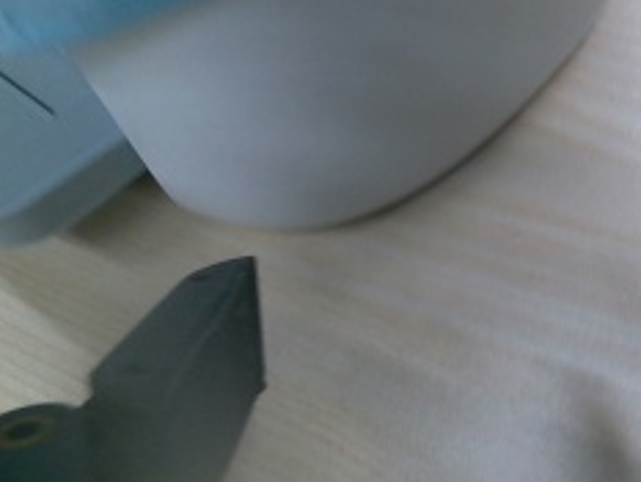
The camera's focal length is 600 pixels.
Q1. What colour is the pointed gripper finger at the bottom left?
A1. Dark grey

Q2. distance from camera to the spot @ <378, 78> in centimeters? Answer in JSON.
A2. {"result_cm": 11.4}

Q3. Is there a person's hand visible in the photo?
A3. No

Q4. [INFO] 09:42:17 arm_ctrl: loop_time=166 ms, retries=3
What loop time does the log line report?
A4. 166 ms

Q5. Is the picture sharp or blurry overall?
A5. Rather blurry

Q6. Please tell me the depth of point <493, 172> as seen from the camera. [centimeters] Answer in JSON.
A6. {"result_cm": 15.0}

